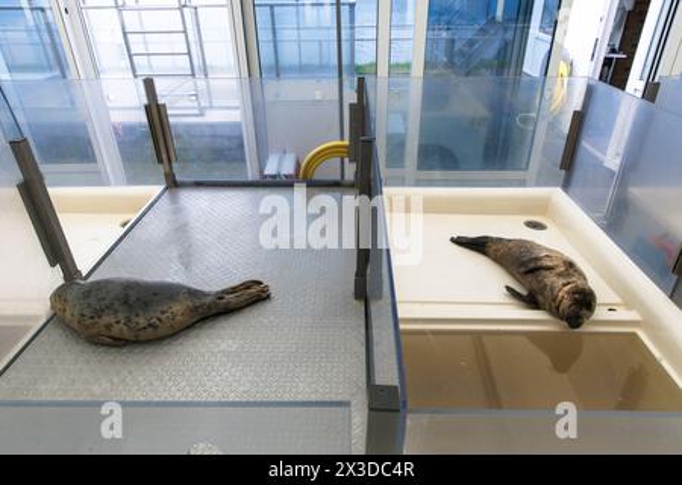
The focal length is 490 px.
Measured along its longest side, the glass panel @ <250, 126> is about 113 cm.
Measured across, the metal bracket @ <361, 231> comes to 5 cm.
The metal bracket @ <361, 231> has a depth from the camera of 188 cm.
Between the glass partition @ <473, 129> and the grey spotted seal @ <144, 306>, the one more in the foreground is the grey spotted seal.
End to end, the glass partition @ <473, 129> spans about 134 cm.
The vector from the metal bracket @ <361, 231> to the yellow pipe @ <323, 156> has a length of 138 cm.
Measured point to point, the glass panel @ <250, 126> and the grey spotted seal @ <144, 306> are 202 cm apart.
